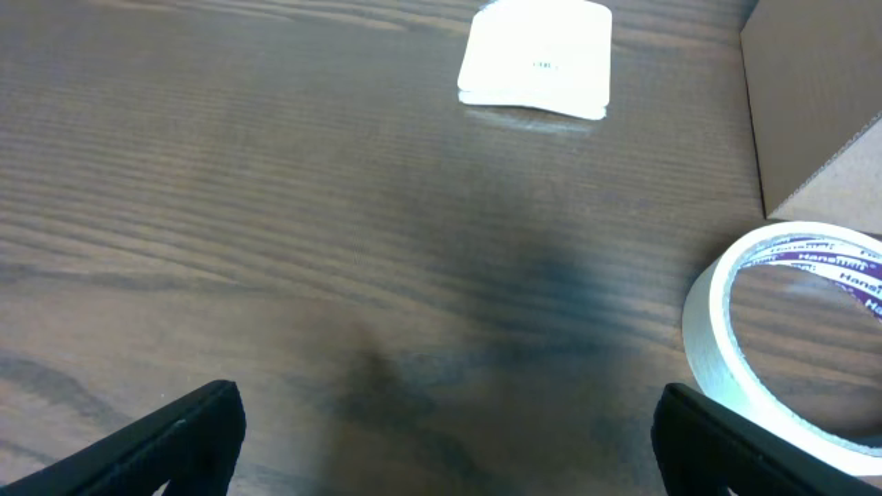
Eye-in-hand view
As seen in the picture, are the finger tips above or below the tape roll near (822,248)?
below

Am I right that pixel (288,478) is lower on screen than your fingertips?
yes

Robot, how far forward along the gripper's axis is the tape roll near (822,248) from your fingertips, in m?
0.090 meters

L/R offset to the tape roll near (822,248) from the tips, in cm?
15.2 centimeters to the right

